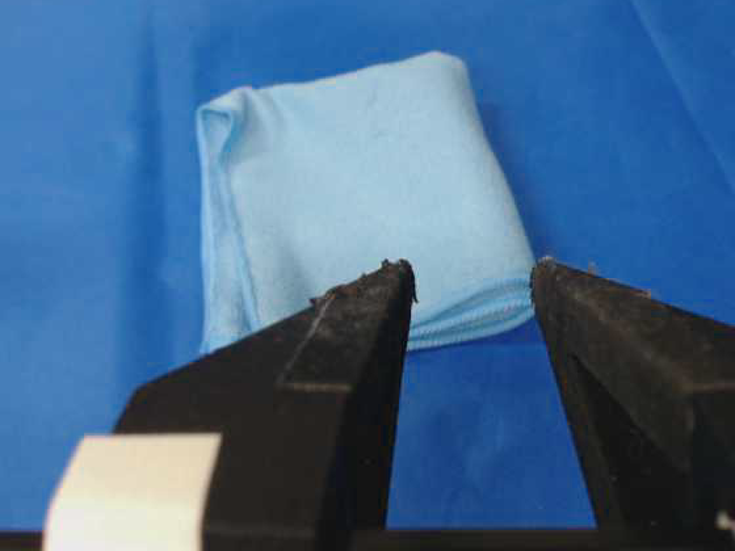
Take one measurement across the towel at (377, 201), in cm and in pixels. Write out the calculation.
Real size ≈ 14.2 cm
Endpoints: (202, 205), (513, 199)
Size in the image = √((513 − 202)² + (205 − 199)²) = 311 px
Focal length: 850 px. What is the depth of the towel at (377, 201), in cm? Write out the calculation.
Depth = focal length × real size / size in the image = 850 × 14.2 / 311 = 38.8 cm
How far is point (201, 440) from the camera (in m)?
0.08
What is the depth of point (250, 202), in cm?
38.8
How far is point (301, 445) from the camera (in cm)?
7.8
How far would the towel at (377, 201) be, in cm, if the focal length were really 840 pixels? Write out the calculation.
Depth = focal length × real size / size in the image = 840 × 14.2 / 311 = 38.4 cm
